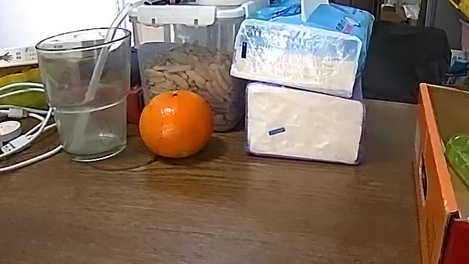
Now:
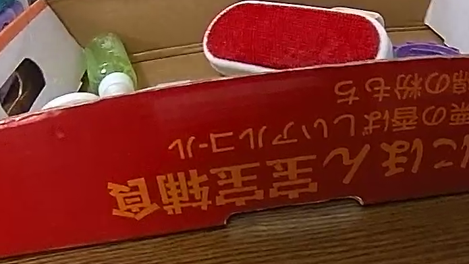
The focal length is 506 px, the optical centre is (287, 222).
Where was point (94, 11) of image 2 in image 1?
[461, 111]
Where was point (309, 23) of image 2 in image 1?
out of view
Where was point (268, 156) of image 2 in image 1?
out of view
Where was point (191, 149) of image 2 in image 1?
out of view
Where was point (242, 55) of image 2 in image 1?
out of view
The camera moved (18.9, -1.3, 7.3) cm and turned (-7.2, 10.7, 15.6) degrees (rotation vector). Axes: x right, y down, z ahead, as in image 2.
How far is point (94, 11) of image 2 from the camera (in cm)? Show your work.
Same point in image 1: (461, 111)
Lens distortion: too large to triangulate
Estimated depth ≈ 34.8 cm
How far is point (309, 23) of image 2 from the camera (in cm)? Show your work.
Same point in image 1: out of view, so can't triangulate
Estimated depth ≈ 29.0 cm
